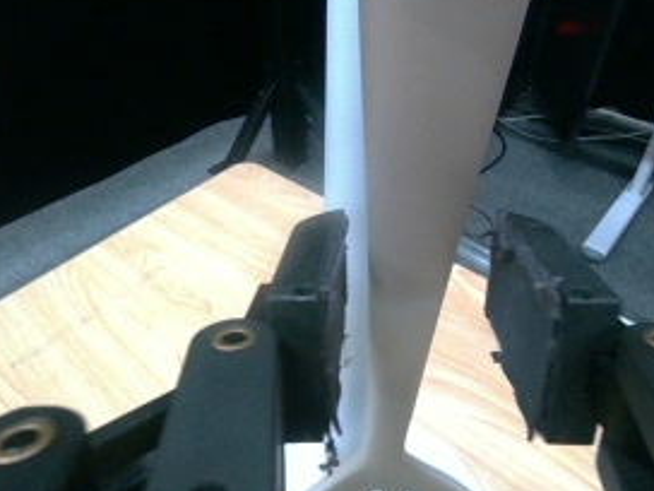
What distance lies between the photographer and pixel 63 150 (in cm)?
141.7

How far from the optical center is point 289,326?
73mm

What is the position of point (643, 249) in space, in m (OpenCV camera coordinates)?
(0.924, 0.011, 1.455)

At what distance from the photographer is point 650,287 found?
1337 mm

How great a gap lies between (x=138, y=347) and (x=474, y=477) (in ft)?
0.965

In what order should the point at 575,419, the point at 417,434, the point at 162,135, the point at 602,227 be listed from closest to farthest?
1. the point at 575,419
2. the point at 417,434
3. the point at 602,227
4. the point at 162,135

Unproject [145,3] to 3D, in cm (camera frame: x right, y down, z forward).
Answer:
(-47.1, -63.2, 138.3)

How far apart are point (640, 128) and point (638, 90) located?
0.154m

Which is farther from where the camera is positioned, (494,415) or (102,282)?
(102,282)

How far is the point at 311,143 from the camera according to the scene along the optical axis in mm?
1728

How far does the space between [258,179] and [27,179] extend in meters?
1.002

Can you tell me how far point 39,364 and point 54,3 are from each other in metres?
1.086

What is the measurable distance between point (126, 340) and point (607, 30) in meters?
1.673

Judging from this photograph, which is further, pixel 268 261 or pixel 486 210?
pixel 486 210

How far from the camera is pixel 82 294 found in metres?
0.512

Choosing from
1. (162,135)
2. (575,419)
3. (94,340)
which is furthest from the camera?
(162,135)

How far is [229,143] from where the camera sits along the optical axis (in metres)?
1.756

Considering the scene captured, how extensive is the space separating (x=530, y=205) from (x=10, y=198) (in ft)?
4.814

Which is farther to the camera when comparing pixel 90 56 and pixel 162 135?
pixel 162 135

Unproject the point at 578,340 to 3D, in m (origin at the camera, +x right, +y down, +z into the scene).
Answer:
(0.036, 0.013, 0.072)

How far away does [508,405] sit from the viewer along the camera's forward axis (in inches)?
16.16

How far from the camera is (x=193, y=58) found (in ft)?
5.116

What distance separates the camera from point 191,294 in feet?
1.678
